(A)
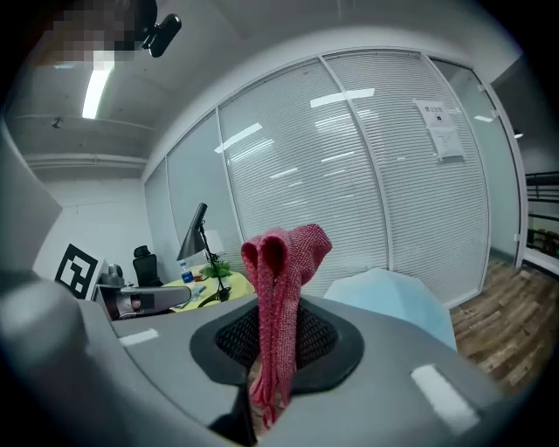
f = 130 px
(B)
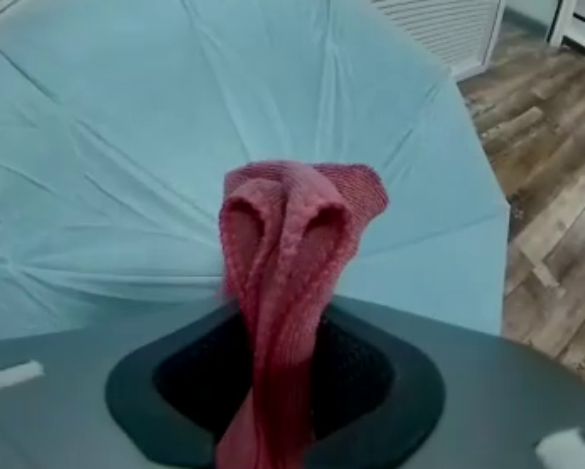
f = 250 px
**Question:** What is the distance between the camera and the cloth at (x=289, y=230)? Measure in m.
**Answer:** 0.078

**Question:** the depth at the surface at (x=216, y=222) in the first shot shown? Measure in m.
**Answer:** 1.181

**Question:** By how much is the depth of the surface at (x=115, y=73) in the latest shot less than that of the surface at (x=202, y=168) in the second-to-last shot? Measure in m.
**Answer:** 1.046

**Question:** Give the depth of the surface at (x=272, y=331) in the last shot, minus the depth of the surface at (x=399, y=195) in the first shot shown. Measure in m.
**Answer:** -0.577

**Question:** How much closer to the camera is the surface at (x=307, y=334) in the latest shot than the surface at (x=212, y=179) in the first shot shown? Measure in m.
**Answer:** 1.050

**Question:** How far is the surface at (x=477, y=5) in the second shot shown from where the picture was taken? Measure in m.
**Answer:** 0.563

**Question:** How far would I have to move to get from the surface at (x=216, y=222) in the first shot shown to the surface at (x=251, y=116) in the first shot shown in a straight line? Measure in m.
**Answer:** 1.000

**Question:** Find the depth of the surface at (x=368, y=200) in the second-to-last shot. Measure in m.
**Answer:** 0.753

